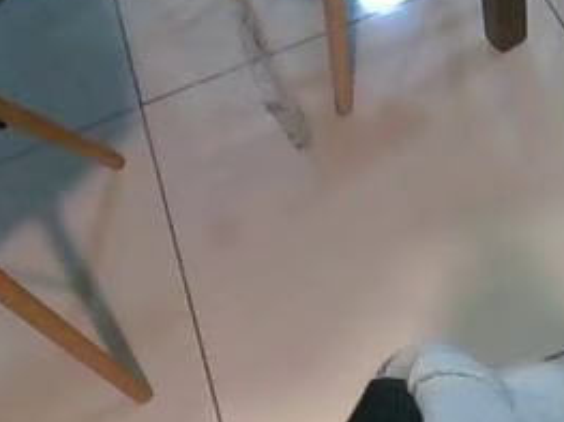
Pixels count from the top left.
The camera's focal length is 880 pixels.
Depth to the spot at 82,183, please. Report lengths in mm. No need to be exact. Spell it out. One thousand one hundred forty-nine millimetres
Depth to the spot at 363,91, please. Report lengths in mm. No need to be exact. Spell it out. One thousand one hundred seven millimetres
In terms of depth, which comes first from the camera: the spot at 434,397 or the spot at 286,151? The spot at 434,397
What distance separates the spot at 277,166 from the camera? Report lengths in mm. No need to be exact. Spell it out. One thousand eighty millimetres
